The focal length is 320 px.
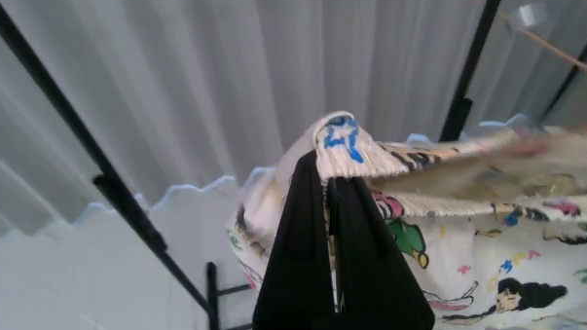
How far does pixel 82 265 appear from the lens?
1.273 m

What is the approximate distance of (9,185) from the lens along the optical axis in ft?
4.107

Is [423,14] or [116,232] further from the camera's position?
[116,232]

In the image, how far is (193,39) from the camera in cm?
106.2

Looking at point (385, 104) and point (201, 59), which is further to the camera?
point (385, 104)

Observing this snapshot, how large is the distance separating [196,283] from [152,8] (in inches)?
37.55

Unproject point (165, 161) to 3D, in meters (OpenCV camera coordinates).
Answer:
(-0.562, -0.016, 1.396)

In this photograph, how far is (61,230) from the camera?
140.1 cm

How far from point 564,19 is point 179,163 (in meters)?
1.704

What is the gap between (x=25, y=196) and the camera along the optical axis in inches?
51.49

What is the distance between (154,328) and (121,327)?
0.118 metres

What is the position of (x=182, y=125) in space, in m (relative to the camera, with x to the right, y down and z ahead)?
(-0.447, -0.161, 1.280)

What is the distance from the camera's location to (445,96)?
1.414 meters

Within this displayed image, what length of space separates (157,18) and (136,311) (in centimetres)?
100.1

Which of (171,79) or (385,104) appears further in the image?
(385,104)

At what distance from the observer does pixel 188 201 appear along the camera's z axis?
57.57 inches

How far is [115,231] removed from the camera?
1374mm

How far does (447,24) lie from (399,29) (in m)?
0.204

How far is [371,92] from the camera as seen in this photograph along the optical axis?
1335 mm

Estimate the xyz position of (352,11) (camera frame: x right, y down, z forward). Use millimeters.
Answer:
(205, -529, 1087)

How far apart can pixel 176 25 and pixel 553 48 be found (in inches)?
59.07
